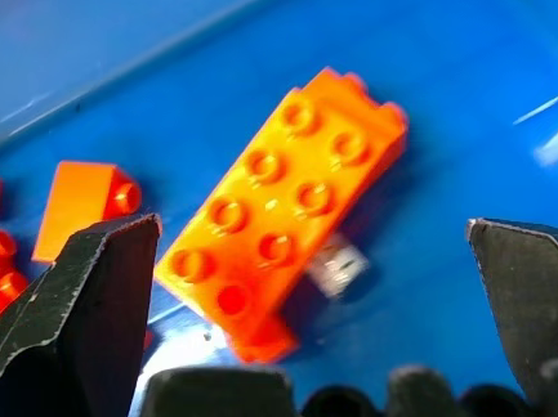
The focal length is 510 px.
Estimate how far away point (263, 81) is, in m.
0.162
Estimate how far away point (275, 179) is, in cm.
12.5
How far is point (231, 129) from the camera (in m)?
0.160
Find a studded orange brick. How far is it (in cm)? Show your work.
Pixel: (279, 203)
Opposite edges: (213, 322), (380, 103)
Span in the image = √((380 - 213)² + (322 - 103)²) = 275 px
Actual span ≈ 7.1 cm
Distance from the camera = focal length · actual span / span in the image = 510 · 7.1 / 275 = 13.2 cm
